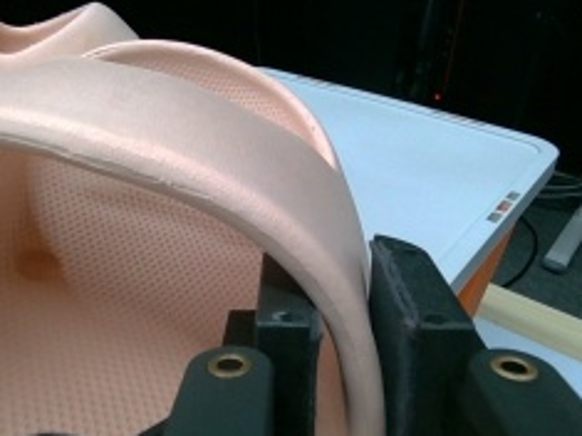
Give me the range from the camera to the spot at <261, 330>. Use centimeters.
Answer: 7.6
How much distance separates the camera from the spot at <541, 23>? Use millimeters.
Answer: 1417
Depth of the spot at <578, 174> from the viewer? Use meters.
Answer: 2.114
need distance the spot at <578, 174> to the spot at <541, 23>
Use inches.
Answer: 35.7
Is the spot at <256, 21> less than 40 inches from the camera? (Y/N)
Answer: N
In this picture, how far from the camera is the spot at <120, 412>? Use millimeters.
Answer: 155
